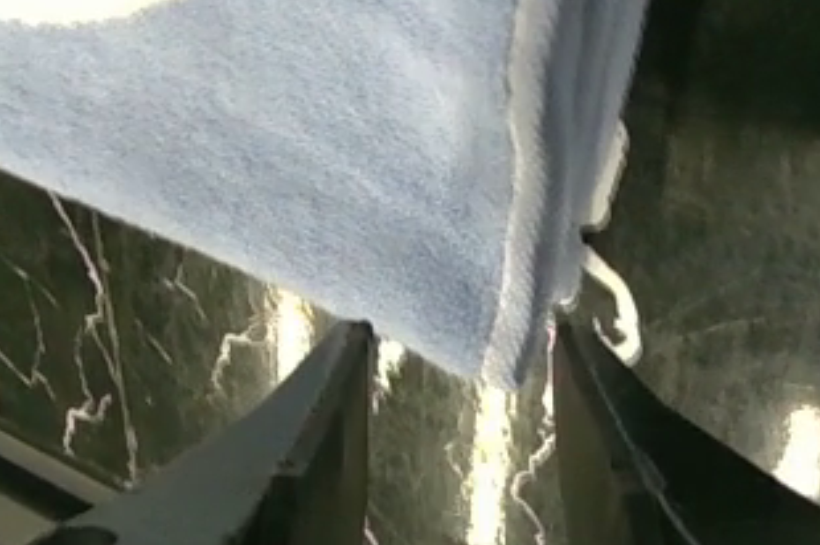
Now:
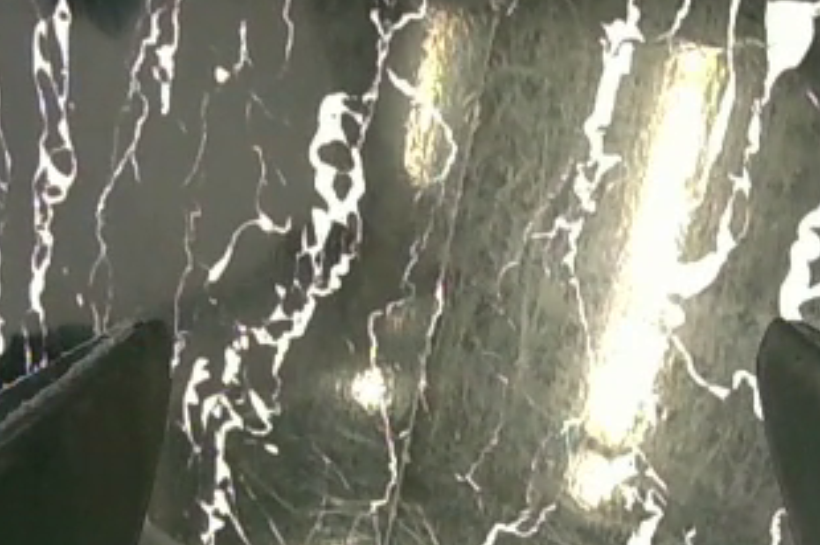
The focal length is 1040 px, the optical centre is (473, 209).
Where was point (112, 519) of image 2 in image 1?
on the gripper
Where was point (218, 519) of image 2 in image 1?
out of view
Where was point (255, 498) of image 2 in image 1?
out of view
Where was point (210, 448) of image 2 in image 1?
out of view
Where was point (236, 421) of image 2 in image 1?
out of view
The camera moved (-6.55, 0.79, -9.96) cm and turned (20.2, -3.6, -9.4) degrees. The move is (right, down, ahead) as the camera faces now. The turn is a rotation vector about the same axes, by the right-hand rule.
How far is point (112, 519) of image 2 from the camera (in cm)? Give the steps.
Match in image 1: it moves with the camera, so can't triangulate
Estimated depth ≈ 12.6 cm
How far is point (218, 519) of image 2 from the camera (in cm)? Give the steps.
Match in image 1: out of view, so can't triangulate
Estimated depth ≈ 41.4 cm
